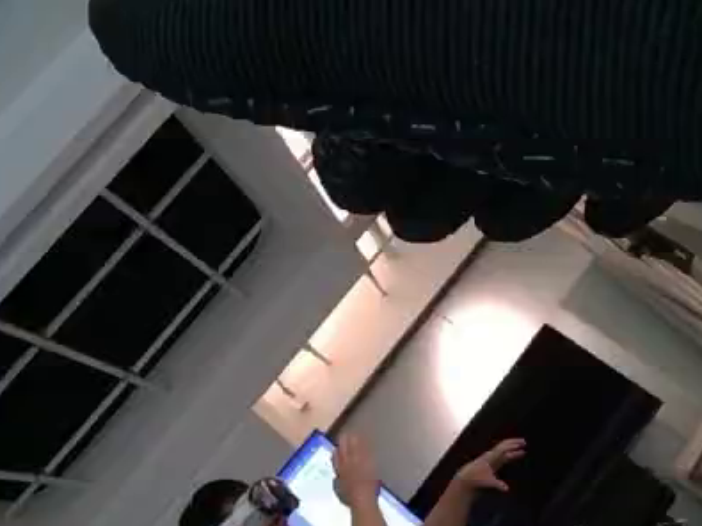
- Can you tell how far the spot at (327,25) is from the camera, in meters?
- Approx. 0.075 meters.
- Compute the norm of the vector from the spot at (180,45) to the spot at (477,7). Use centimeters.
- Approx. 3.6 centimeters.
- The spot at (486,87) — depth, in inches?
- Approx. 2.7 inches.
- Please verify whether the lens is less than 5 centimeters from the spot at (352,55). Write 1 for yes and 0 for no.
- 0
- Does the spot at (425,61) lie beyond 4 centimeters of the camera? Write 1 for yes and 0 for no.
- 1
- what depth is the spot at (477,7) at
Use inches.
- Approx. 2.6 inches.
